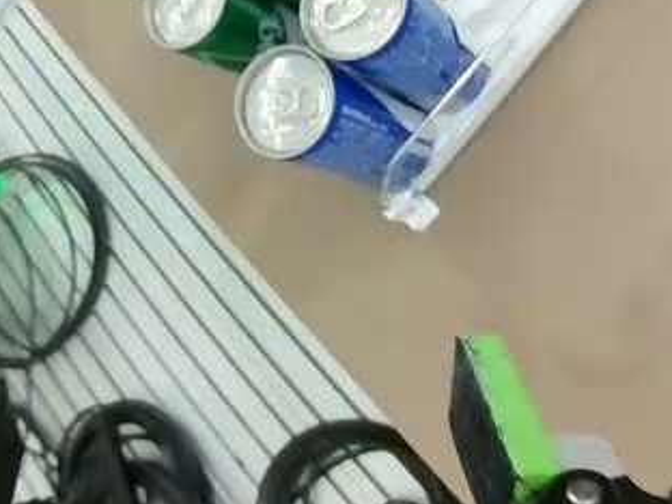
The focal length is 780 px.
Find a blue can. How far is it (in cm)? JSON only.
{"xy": [298, 108], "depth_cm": 34.7}
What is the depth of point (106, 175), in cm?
78.0
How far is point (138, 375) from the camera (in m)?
0.730
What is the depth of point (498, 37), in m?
0.437
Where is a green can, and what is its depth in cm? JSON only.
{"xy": [207, 16], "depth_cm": 38.0}
